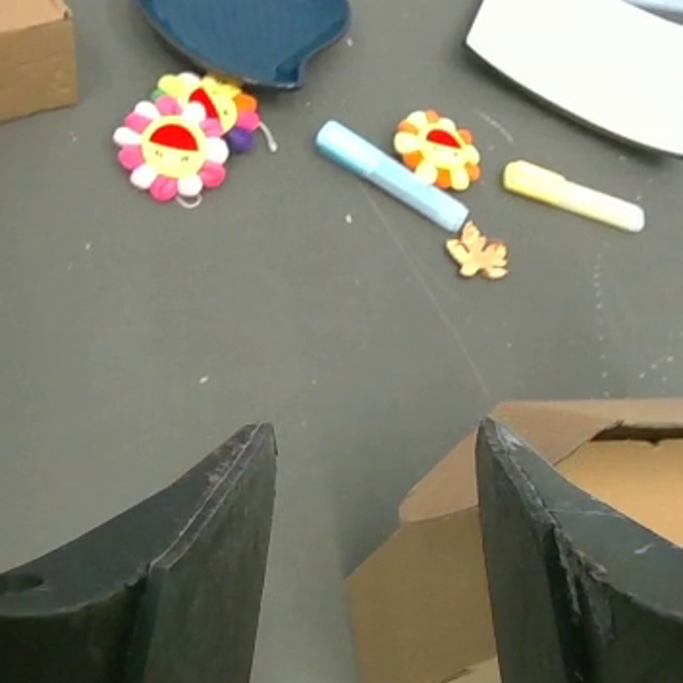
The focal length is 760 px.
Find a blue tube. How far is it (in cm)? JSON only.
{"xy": [352, 151], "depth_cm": 52.0}
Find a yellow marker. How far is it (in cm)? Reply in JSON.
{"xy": [527, 180], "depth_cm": 56.6}
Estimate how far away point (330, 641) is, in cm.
36.6
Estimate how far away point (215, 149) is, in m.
0.477
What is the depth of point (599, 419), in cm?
20.6
